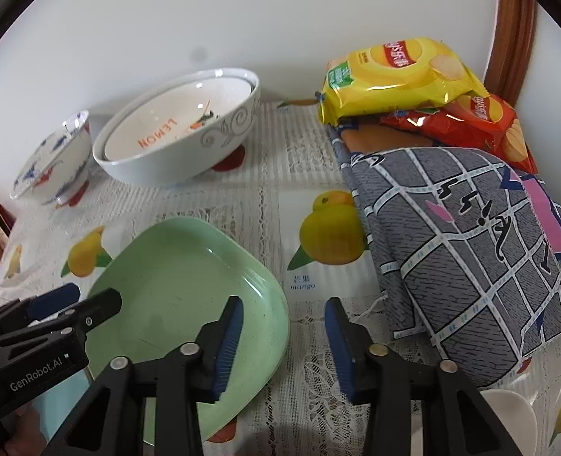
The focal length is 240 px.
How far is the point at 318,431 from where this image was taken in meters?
0.11

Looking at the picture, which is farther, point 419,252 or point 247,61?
point 247,61

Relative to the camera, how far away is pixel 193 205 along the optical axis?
0.21m

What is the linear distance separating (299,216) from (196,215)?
8.9cm

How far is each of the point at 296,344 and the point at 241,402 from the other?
0.174ft

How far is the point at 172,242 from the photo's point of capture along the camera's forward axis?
6.92 inches

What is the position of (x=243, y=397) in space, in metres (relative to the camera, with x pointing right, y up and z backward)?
(-0.021, -0.092, -0.108)

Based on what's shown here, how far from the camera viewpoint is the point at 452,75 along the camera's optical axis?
6.03 inches

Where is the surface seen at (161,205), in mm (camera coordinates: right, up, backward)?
(-116, 23, -216)

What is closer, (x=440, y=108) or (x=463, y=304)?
(x=463, y=304)

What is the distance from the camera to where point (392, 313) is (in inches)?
5.06

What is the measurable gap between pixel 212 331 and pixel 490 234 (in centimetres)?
19.9

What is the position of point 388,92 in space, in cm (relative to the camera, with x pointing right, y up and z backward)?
(10.6, 13.5, -19.5)

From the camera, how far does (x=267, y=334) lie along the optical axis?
0.479 feet

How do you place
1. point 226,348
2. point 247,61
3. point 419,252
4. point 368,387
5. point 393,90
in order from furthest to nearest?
point 247,61
point 393,90
point 419,252
point 226,348
point 368,387

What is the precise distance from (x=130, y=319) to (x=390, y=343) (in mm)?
194

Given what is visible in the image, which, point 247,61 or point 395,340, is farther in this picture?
point 247,61

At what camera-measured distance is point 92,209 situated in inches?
9.39

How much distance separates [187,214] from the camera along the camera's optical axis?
20.3cm

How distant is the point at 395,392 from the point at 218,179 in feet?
0.73

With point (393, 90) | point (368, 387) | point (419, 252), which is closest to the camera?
point (368, 387)

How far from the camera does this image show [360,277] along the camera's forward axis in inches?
6.42

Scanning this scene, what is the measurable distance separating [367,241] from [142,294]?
0.18 meters
